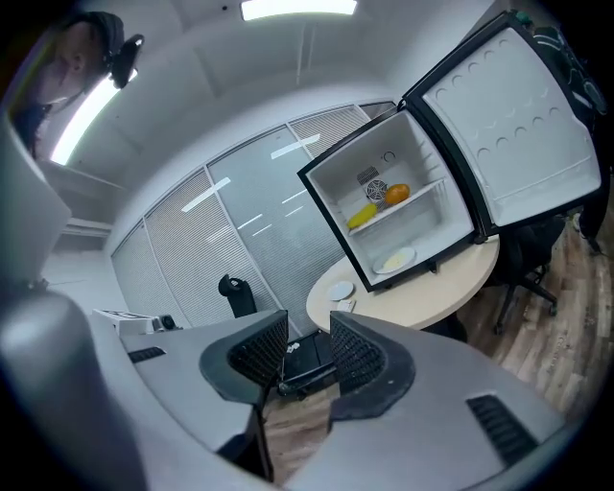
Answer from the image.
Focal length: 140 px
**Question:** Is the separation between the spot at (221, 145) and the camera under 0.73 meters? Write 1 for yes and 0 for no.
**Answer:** 0

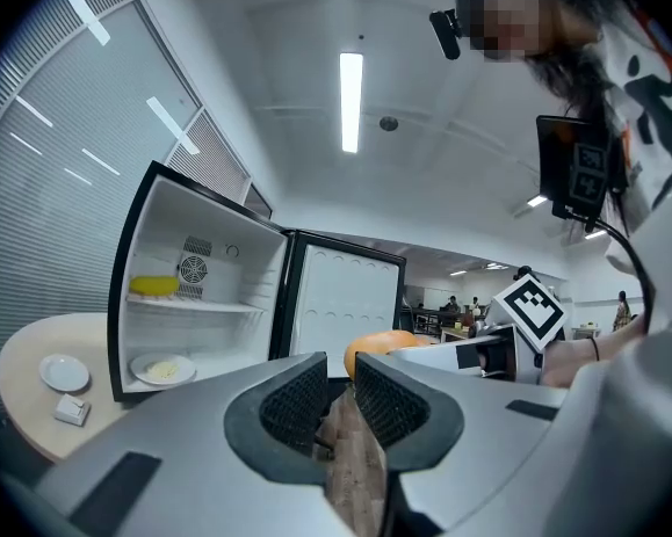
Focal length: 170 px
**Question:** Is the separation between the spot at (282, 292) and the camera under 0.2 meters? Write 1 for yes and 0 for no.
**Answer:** 0

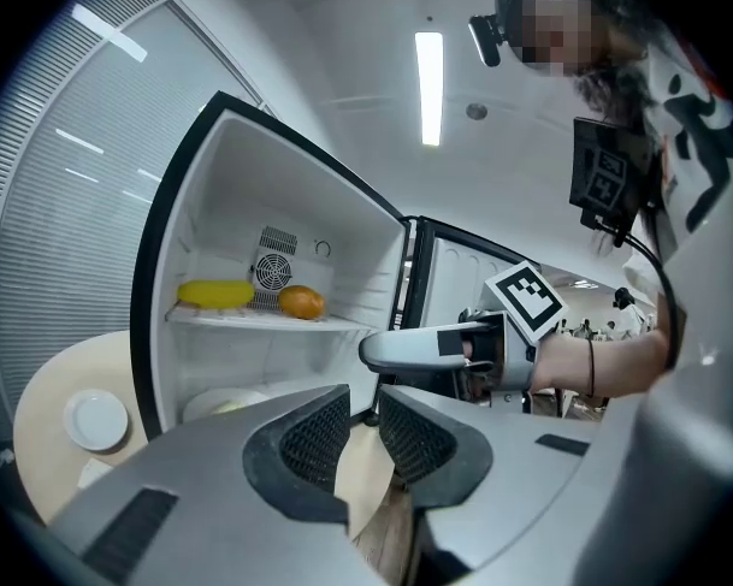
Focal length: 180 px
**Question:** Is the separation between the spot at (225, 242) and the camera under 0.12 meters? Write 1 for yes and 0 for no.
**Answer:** 0

